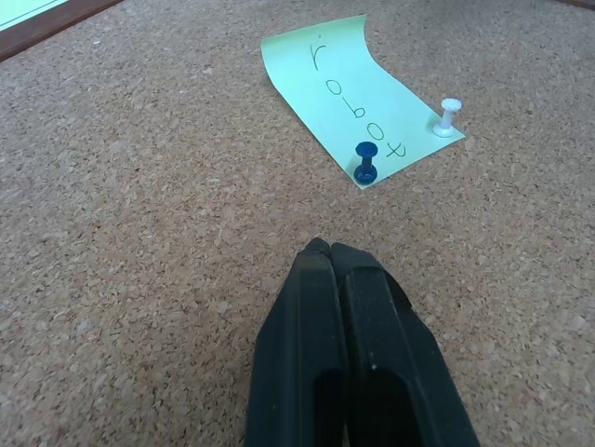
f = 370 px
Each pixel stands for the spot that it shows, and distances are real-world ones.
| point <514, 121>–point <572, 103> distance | 3.1 centimetres |
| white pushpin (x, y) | <448, 116> |
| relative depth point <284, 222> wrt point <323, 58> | -4.5 centimetres |
